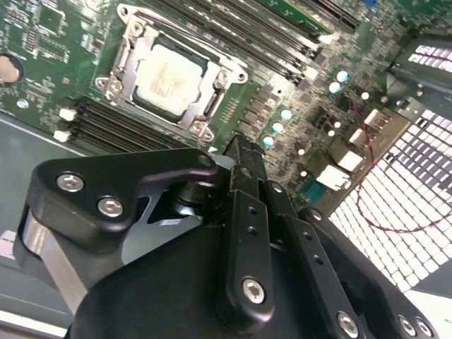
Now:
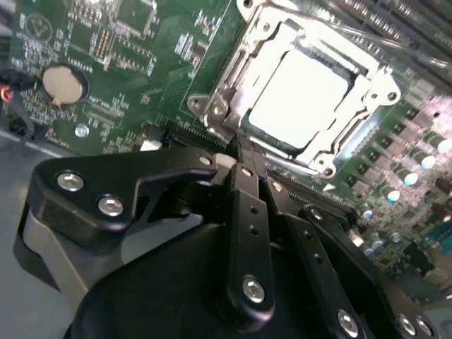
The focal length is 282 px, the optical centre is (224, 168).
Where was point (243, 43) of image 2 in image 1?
[124, 39]
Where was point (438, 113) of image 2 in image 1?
[280, 90]
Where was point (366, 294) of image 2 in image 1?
on the gripper
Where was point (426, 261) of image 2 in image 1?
hidden
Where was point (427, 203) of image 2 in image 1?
[293, 163]
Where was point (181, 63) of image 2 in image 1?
[87, 53]
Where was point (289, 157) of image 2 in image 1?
[172, 122]
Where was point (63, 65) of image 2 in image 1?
[3, 55]
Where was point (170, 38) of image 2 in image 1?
[77, 36]
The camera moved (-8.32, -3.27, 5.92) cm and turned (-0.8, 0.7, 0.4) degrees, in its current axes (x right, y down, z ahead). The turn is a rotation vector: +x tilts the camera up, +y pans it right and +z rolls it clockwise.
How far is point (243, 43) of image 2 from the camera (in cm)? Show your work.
Match in image 1: (124, 39)
Lens distortion: small
Corrected for the turn = (124, 39) rotated by (0.8, -0.7, -0.4) degrees = (119, 34)
Shift in x = 119 − 243 = -124 px
Pixels from centre = 119 − 224 = -105 px
Depth = (focal length × move right − pixels from centre × move ahead) ÷ shift = (282 × (-8.32) − (-105) × 5.92) ÷ (-124) = (-2346.24 − (-621.6)) ÷ (-124) = -1724.64 ÷ (-124) = 13.9 cm
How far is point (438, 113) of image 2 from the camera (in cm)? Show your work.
Match in image 1: (280, 90)
Lens distortion: small
Corrected for the turn = (280, 90) rotated by (0.8, -0.7, -0.4) degrees = (276, 86)
Shift in x = 276 − 438 = -162 px
Pixels from centre = 276 − 224 = 52 px
Depth = (focal length × move right − pixels from centre × move ahead) ÷ shift = (282 × (-8.32) − 52 × 5.92) ÷ (-162) = (-2346.24 − 307.84) ÷ (-162) = -2654.08 ÷ (-162) = 16.4 cm
